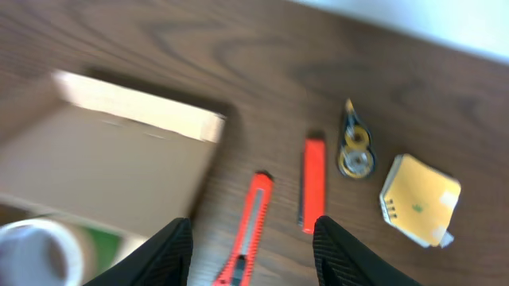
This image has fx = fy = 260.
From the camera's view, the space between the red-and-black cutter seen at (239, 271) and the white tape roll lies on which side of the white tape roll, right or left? Right
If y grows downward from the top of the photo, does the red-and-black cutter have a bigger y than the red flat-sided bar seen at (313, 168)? Yes
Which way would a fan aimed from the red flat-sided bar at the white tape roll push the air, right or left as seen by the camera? Left
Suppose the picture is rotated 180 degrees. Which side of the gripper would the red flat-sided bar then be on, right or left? Left
